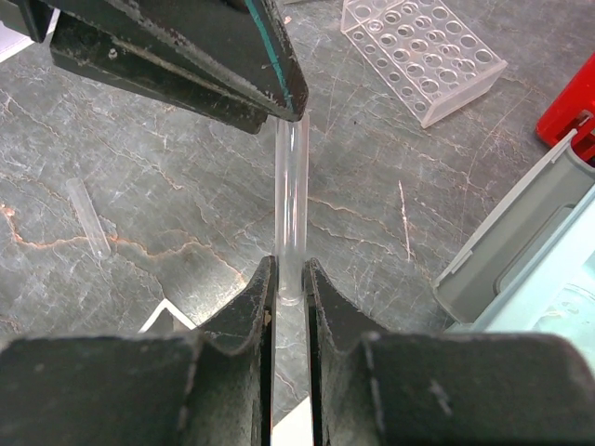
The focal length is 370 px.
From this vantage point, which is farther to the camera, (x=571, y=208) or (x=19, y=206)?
(x=19, y=206)

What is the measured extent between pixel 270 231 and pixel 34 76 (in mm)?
282

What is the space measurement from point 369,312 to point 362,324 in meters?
0.199

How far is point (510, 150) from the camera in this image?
0.311 meters

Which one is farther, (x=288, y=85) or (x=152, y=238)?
(x=152, y=238)

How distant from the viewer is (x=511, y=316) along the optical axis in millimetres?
131

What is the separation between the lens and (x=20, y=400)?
3.1 centimetres

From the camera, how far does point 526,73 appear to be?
1.098ft

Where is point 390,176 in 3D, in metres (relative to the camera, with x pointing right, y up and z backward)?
(0.080, 0.041, -0.307)

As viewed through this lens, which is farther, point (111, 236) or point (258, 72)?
point (111, 236)

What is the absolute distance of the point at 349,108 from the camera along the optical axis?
328mm

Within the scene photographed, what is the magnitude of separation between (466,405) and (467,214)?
11.53 inches

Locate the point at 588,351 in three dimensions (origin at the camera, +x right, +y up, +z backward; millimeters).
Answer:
(203, -88, -250)

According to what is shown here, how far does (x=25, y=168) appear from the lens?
320 millimetres

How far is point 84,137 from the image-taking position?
0.327 m

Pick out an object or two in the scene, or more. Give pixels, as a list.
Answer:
- clear test tube (290, 195)

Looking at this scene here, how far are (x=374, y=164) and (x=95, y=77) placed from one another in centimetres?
22.6

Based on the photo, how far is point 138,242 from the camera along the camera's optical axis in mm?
296
